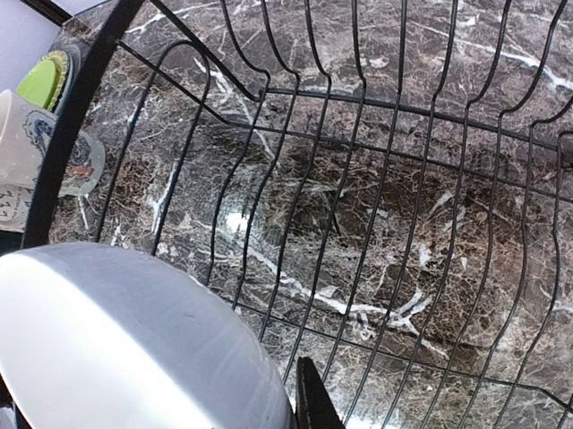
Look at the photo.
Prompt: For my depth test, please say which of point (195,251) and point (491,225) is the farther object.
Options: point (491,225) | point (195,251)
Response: point (195,251)

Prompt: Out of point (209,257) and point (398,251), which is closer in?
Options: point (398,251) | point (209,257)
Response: point (398,251)

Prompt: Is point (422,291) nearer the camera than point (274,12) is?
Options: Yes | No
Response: Yes

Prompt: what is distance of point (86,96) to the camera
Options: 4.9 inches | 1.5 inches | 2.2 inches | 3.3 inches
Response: 4.9 inches

